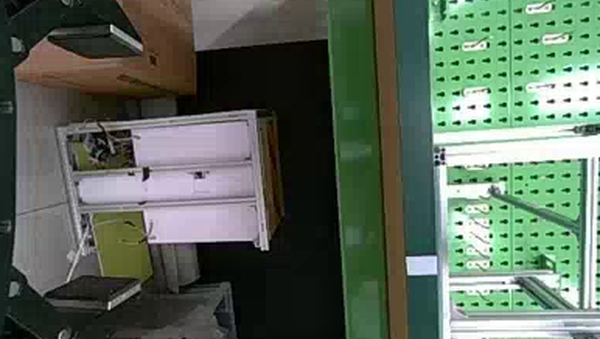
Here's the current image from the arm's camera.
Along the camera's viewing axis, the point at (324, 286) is 1286 millimetres out.
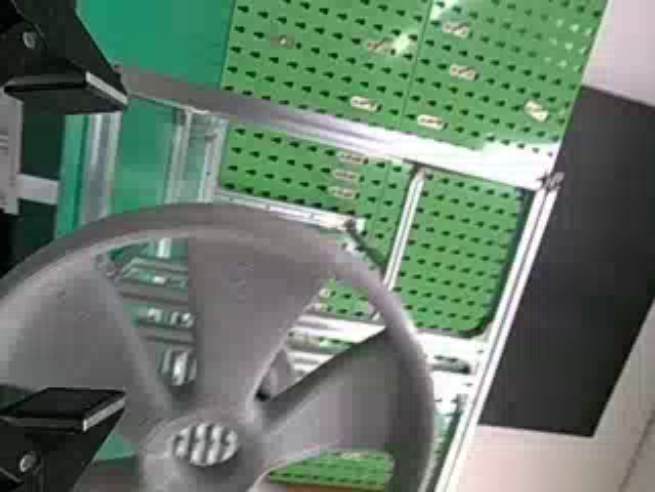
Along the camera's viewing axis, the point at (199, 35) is 809 millimetres out.
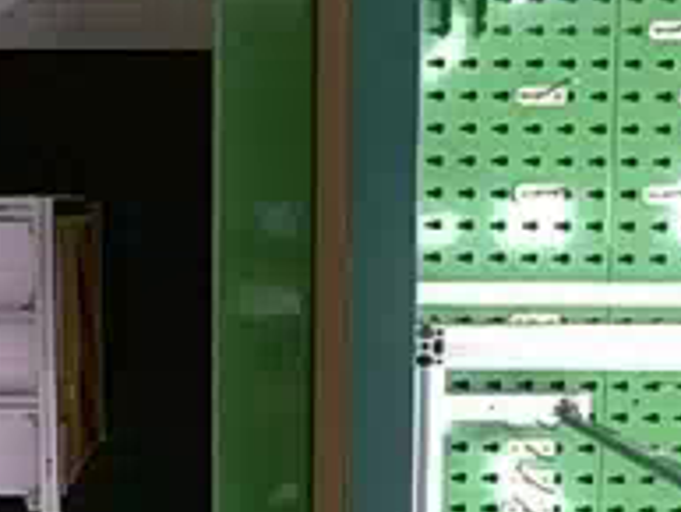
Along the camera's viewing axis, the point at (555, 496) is 1260 millimetres out.
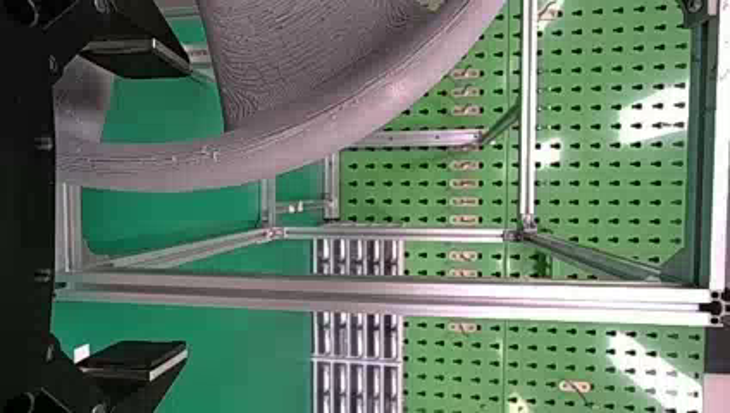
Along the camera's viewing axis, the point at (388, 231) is 604 millimetres out.
